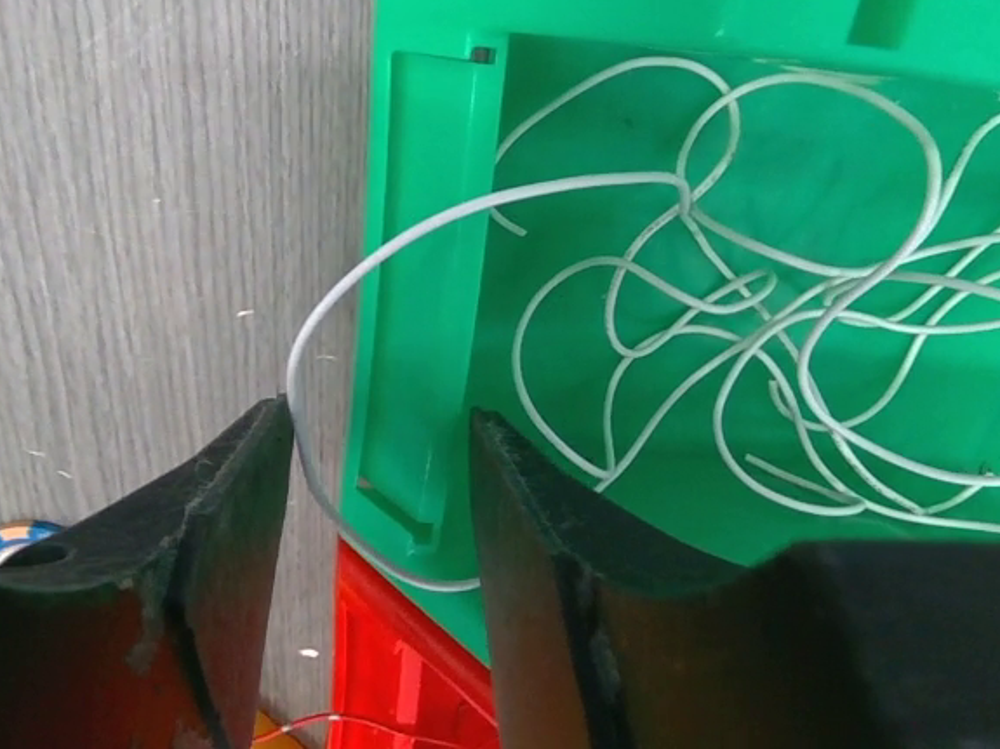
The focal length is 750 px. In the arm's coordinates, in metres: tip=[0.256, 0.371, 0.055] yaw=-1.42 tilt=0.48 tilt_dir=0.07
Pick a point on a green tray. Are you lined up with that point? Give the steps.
Green tray: pixel (503, 23)
Spot straight below the gripper: (376, 414)
Gap right in the image ≈ 0.017 m
Gap up in the image ≈ 0.073 m
Image right, in the arm's axes = (cos(yaw), sin(yaw)) = (cos(-1.42), sin(-1.42)) = (0.150, -0.989)
Image up, in the arm's axes = (-sin(yaw), cos(yaw)) = (0.989, 0.150)
Move = gap right × image right + gap up × image up = 0.017 × (0.150, -0.989) + 0.073 × (0.989, 0.150) = (0.075, -0.006) m
New position = tip + move = (0.256, 0.371) + (0.075, -0.006) = (0.331, 0.365) m
Distance to move = √(0.075² + (-0.006)²) = 0.075 m
Lined up (within 0.02 m)? 0.075 ≥ 0.02, so no
